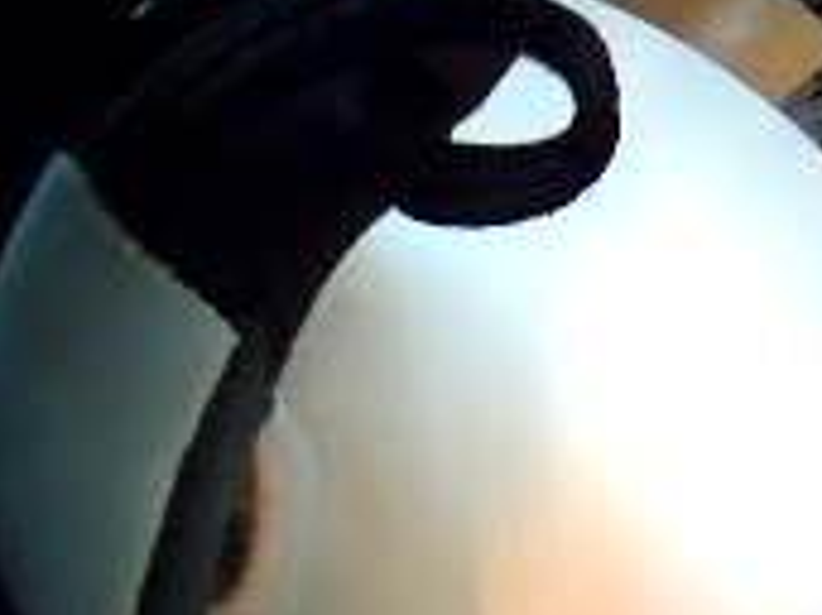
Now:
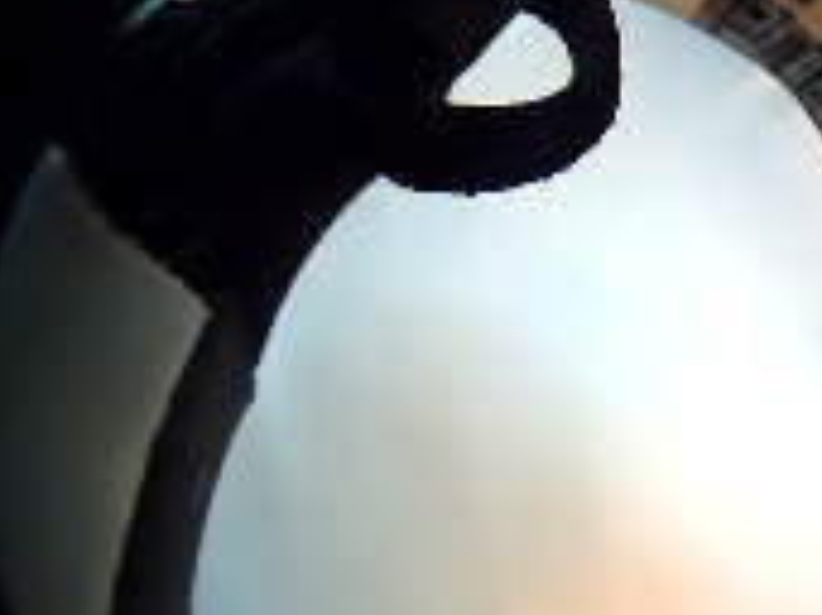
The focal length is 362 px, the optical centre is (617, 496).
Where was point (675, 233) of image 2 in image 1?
out of view
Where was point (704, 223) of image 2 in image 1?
out of view
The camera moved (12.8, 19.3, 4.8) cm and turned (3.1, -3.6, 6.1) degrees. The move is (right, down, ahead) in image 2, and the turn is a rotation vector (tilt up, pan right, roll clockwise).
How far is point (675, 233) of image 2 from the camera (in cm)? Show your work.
Match in image 1: out of view, so can't triangulate
Depth ≈ 14.0 cm
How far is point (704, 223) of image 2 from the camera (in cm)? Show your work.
Match in image 1: out of view, so can't triangulate
Depth ≈ 15.1 cm
